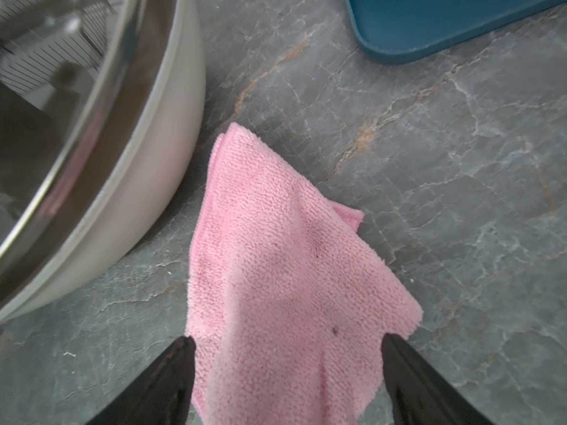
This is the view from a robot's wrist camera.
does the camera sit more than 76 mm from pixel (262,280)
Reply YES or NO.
YES.
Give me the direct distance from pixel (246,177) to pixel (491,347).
Roughly 14.9 cm in a straight line.
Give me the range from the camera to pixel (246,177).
The camera is 14.0 cm from pixel (246,177).
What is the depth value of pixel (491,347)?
About 11.3 cm.
